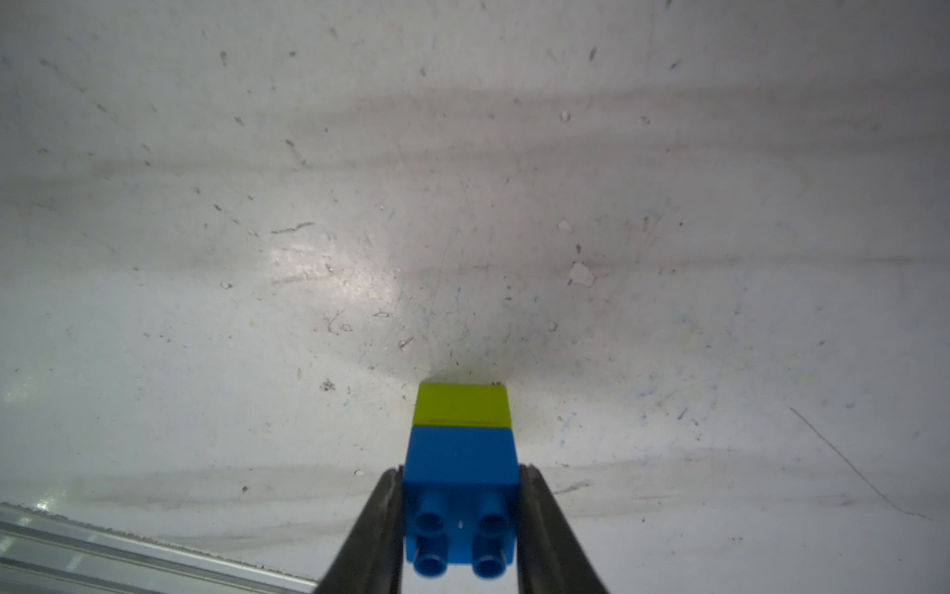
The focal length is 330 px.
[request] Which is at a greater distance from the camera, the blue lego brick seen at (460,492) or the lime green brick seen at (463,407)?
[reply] Between the blue lego brick seen at (460,492) and the lime green brick seen at (463,407), the one lying at greater depth is the lime green brick.
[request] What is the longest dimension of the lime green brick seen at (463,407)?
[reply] The actual length of the lime green brick seen at (463,407) is close to 1.2in.
